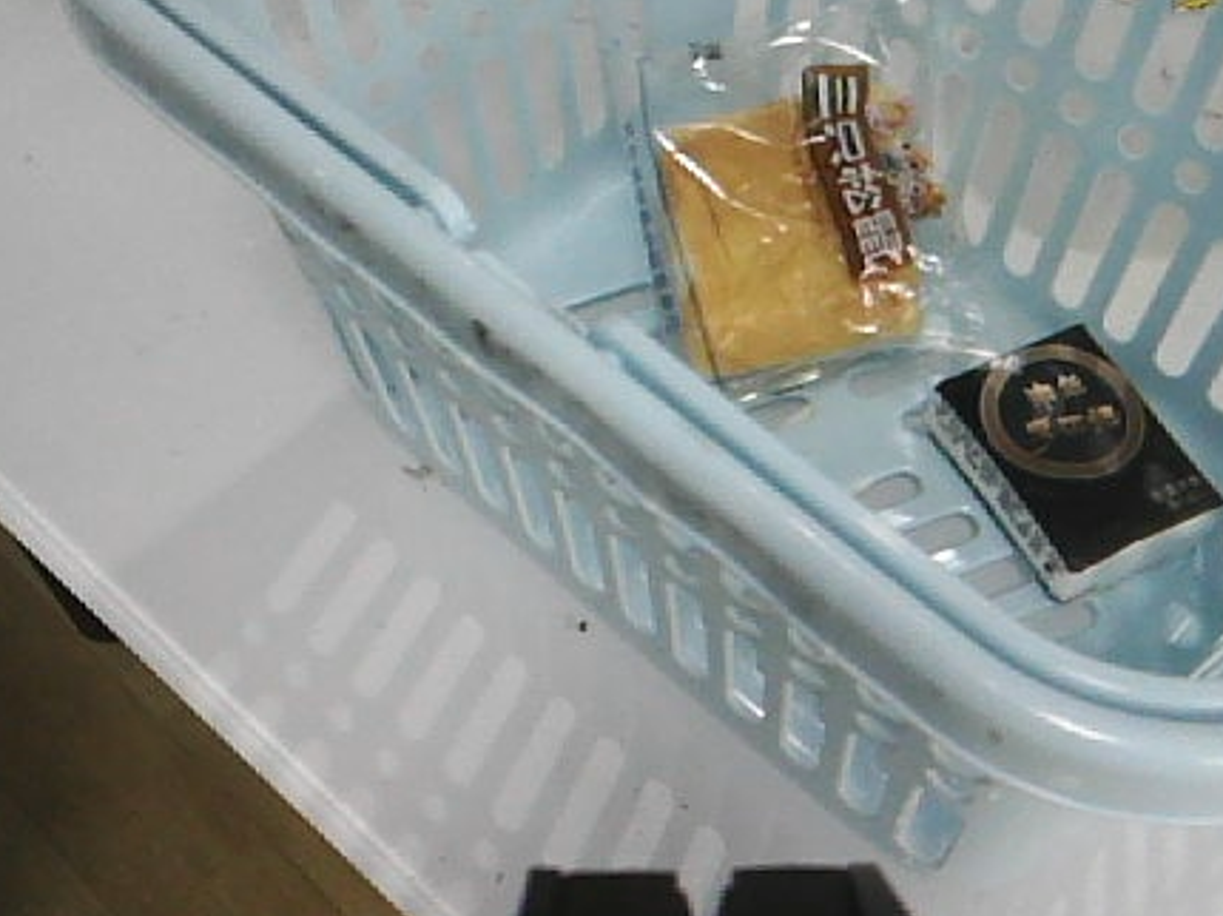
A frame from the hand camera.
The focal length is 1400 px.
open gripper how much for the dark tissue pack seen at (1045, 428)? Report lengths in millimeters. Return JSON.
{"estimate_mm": 55}
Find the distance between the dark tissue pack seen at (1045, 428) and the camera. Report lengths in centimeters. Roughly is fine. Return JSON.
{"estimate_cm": 41}
